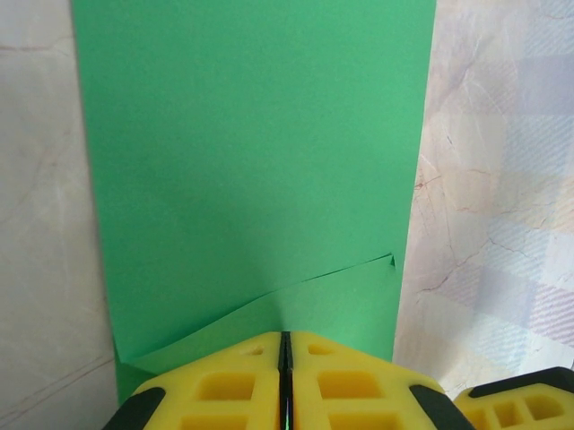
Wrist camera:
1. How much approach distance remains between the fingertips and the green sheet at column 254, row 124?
0.3 inches from the fingertips.
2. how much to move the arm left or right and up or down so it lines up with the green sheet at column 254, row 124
Slide 0.3 inches to the left and 2.2 inches up.
